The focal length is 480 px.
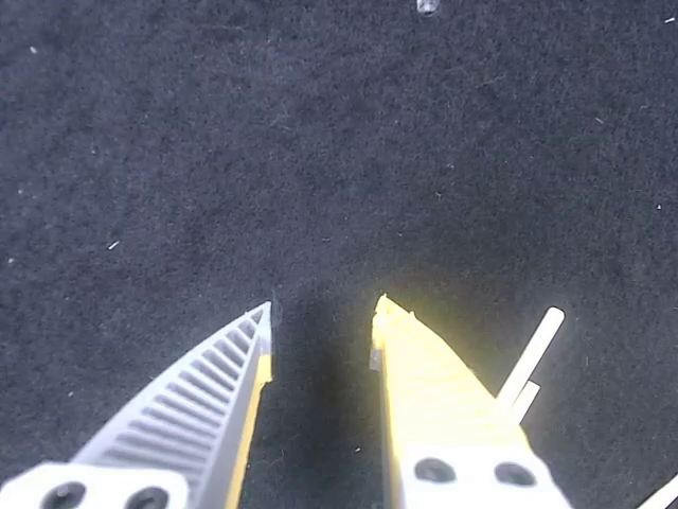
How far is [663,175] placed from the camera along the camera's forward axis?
172 mm

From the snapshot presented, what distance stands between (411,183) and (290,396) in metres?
0.075

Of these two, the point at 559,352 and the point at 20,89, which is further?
the point at 559,352

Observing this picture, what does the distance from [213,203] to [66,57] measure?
5.3cm

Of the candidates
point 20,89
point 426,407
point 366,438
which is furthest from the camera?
point 366,438

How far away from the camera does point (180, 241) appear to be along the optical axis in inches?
5.39

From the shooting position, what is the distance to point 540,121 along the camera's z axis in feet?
0.524

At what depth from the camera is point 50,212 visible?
0.424 ft

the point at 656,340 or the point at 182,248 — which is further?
the point at 656,340

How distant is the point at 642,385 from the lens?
0.175 metres

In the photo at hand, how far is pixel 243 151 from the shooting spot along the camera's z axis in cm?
13.9

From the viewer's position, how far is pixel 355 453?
153 millimetres

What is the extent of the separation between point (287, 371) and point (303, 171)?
0.061 meters

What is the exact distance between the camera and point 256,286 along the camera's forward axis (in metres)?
0.143

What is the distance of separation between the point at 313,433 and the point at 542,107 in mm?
128

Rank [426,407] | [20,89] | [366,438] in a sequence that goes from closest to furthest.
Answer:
[426,407], [20,89], [366,438]

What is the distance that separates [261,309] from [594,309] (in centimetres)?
11.9

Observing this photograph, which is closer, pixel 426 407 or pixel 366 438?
pixel 426 407

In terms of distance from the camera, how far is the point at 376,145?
148 millimetres

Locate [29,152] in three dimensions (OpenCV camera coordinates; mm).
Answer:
(-78, -25, 127)

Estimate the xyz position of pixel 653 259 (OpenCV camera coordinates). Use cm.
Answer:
(11.7, 0.4, 17.3)

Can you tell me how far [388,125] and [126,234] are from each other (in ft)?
0.272

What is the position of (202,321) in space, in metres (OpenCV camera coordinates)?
(-0.036, 0.021, 0.140)
